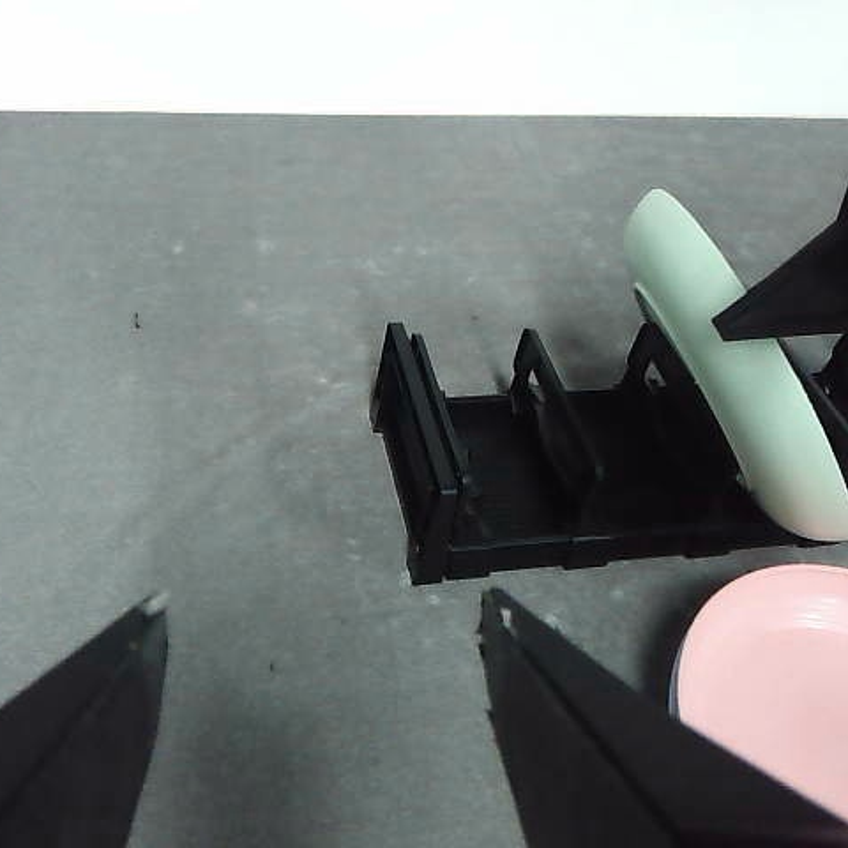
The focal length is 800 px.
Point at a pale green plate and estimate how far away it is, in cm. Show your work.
Position in the image: (737, 391)
Endpoints: (638, 204), (834, 542)
Apparent size = sqrt((834 - 638)^2 + (542 - 204)^2) = 391 px
Physical size: about 18.0 cm
Distance from the camera = focal length * physical size / apparent size = 800 * 18.0 / 391 = 36.8 cm
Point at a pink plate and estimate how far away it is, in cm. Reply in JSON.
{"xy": [792, 673], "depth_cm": 40.0}
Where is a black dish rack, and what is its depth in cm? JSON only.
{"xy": [490, 479], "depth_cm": 45.9}
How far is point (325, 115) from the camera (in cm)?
73.9
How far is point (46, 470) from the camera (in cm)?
44.6
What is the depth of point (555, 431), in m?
0.432
